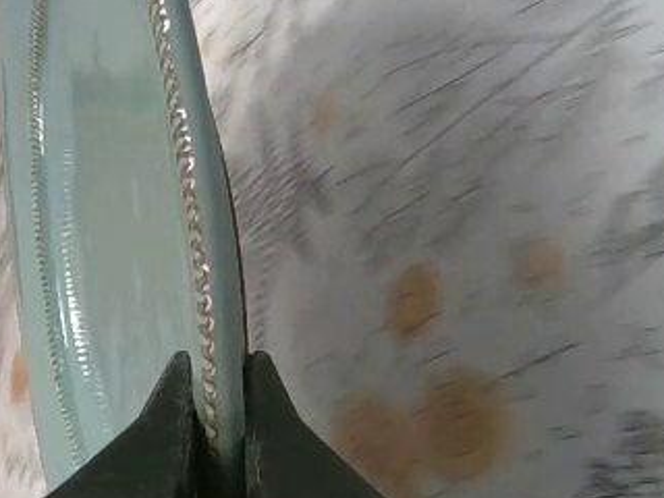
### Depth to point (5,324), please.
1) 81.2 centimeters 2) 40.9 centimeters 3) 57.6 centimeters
3)

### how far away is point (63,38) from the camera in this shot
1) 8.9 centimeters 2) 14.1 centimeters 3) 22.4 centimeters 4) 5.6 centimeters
3)

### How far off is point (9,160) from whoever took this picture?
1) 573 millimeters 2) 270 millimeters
2)

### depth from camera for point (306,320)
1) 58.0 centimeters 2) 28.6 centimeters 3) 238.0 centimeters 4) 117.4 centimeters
2)

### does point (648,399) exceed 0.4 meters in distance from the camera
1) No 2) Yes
1)

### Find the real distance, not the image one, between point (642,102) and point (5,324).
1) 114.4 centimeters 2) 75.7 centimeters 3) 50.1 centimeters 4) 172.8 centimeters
3)

